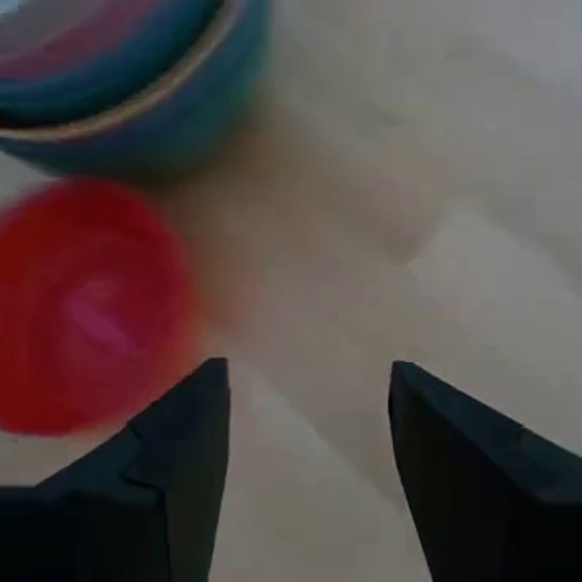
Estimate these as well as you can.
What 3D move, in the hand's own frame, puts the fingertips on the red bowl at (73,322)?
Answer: 108 mm left, then 58 mm down, then 160 mm forward
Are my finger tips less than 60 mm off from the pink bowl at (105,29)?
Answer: no
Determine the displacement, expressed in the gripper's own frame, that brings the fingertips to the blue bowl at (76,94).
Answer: 79 mm left, then 56 mm up, then 115 mm forward
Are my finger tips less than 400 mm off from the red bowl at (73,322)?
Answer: yes
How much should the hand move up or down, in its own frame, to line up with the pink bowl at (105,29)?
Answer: 77 mm up
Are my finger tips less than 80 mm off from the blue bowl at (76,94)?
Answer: no
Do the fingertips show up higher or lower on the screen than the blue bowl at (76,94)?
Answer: lower
